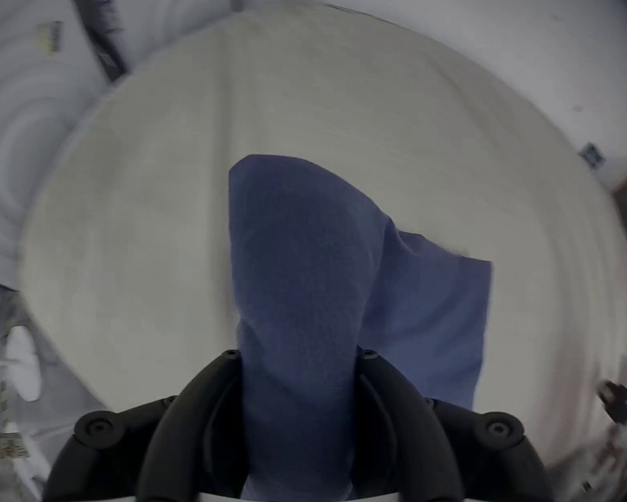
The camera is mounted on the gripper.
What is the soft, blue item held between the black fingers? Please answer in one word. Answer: Cloth
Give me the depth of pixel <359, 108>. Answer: Approximately 256 millimetres.
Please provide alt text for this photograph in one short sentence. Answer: A black gripper holds a blue cloth above a pale, rounded surface.
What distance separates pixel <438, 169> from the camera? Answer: Approximately 238 millimetres.
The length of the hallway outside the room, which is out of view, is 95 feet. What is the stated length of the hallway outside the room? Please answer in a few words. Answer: 95 feet
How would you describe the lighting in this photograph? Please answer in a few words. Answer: Dim and muted
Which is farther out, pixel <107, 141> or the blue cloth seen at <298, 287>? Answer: Pixel <107, 141>.
